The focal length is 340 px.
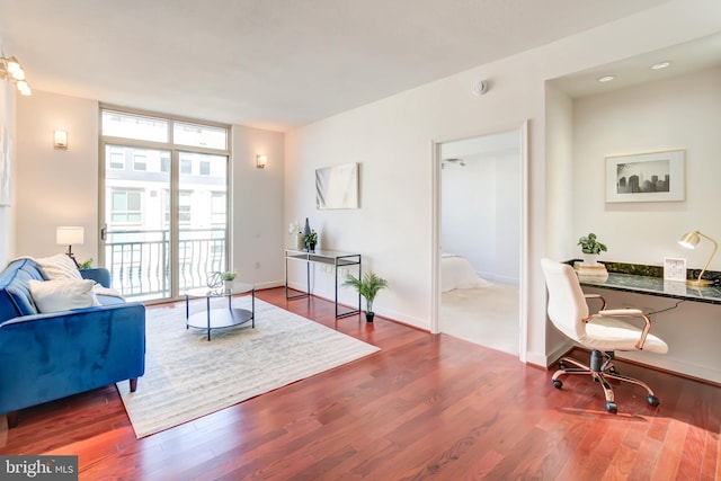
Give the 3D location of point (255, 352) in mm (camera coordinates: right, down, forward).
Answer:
(-1006, 1065, 3252)

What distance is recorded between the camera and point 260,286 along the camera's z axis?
6055mm

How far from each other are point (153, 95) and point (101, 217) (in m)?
1.82

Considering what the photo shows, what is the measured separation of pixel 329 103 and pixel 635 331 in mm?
4030

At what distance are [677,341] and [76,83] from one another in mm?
6540

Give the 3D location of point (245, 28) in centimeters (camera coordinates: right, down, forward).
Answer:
(-91, -166, 267)

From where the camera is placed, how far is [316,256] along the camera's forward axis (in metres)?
4.83

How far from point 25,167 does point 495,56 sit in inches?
211

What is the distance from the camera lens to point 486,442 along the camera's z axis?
198 cm

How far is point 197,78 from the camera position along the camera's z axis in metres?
3.68

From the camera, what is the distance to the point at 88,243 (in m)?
4.48

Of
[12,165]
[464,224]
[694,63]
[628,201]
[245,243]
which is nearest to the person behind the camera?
[694,63]

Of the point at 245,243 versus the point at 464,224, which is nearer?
the point at 245,243

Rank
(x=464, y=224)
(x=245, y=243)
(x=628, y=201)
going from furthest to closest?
(x=464, y=224), (x=245, y=243), (x=628, y=201)

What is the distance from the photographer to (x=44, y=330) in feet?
6.94

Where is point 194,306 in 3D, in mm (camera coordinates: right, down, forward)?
(-2323, 929, 4762)

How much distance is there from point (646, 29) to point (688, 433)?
2.67 metres

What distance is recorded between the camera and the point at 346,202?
4.92m

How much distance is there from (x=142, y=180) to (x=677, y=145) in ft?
20.3

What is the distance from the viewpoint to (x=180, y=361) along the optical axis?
306 centimetres

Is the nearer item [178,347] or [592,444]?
[592,444]

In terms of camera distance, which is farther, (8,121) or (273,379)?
(8,121)

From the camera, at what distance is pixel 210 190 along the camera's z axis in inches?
220
